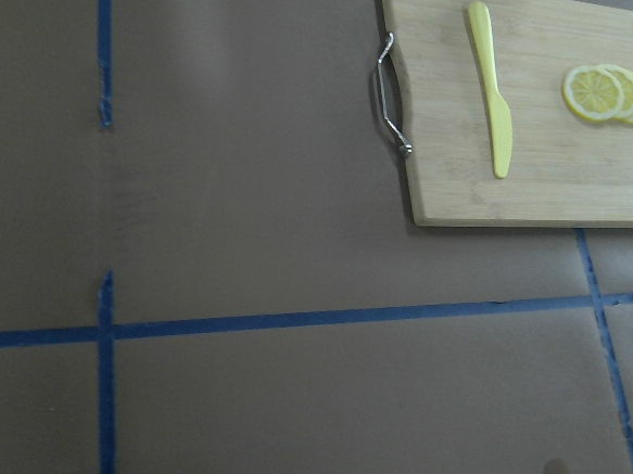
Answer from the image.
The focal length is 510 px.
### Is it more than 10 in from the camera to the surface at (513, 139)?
yep

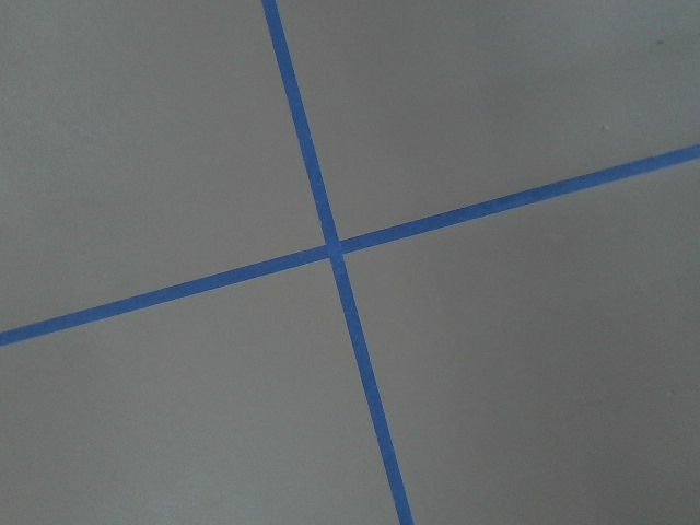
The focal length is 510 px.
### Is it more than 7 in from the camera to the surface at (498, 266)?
yep

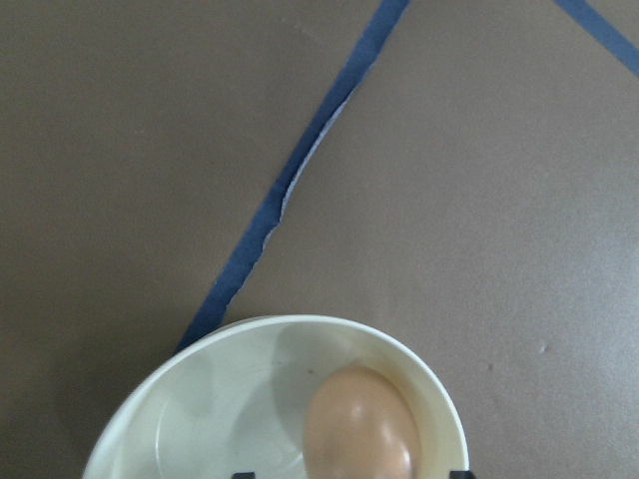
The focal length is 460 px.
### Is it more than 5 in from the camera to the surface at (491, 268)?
yep

